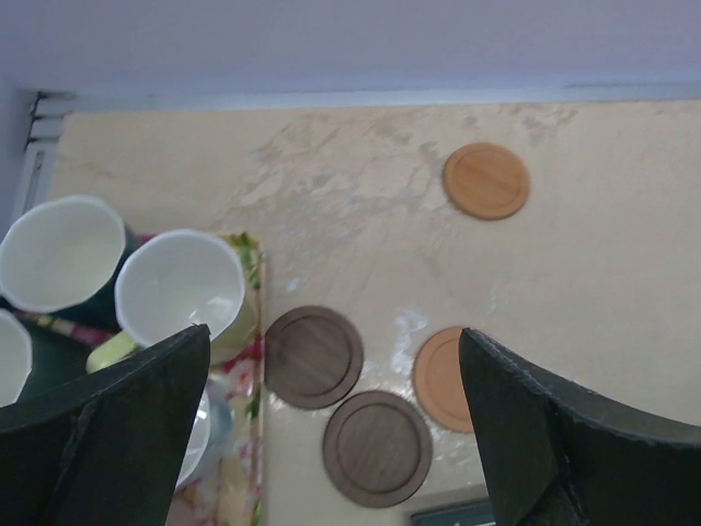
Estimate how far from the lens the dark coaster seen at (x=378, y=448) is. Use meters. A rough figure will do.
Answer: Its depth is about 0.35 meters.
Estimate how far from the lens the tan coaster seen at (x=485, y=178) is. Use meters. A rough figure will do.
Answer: Its depth is about 0.44 meters.
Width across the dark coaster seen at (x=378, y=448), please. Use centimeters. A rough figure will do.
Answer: About 9 centimeters, judging by the image.
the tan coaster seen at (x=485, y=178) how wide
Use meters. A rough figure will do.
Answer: About 0.09 meters.
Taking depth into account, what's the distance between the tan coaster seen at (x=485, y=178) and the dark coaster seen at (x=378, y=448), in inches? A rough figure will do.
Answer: I get 11 inches.
